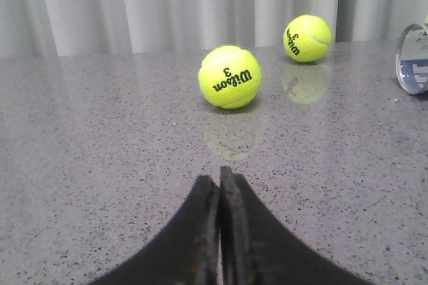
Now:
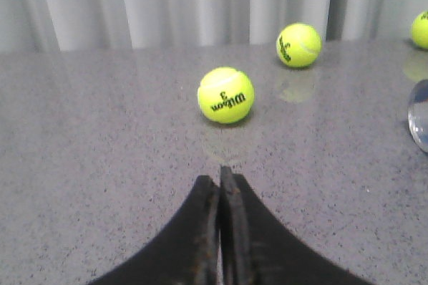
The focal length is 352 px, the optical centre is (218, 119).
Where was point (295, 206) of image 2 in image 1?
[313, 182]
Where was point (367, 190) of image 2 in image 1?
[398, 165]
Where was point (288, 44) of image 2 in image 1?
[296, 35]
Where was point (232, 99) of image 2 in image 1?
[237, 76]
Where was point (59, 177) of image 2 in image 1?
[39, 160]
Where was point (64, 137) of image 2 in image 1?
[50, 124]
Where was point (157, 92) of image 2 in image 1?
[156, 86]
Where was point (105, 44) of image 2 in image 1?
[105, 49]
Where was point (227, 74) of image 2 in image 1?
[232, 51]
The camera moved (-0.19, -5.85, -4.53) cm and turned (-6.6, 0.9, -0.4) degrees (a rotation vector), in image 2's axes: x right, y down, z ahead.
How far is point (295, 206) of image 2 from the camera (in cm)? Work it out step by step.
In image 1: (313, 182)
Lens distortion: small
Corrected for the turn = (313, 182) rotated by (6.6, -0.9, 0.4) degrees = (306, 141)
Shift in y = 141 − 206 = -65 px
Pixels from centre = 141 − 119 = 22 px
Depth = (focal length × move down − pixels from centre × move ahead) / shift = (352 × (-5.85) − 22 × (-4.53)) / (-65) = (-2059.2 − (-99.66)) / (-65) = -1959.54 / (-65) = 30.1 cm
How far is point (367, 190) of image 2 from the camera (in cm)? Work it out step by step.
In image 1: (398, 165)
Lens distortion: small
Corrected for the turn = (398, 165) rotated by (6.6, -0.9, 0.4) degrees = (389, 125)
Shift in y = 125 − 190 = -65 px
Pixels from centre = 125 − 119 = 6 px
Depth = (focal length × move down − pixels from centre × move ahead) / shift = (352 × (-5.85) − 6 × (-4.53)) / (-65) = (-2059.2 − (-27.18)) / (-65) = -2032.02 / (-65) = 31.3 cm
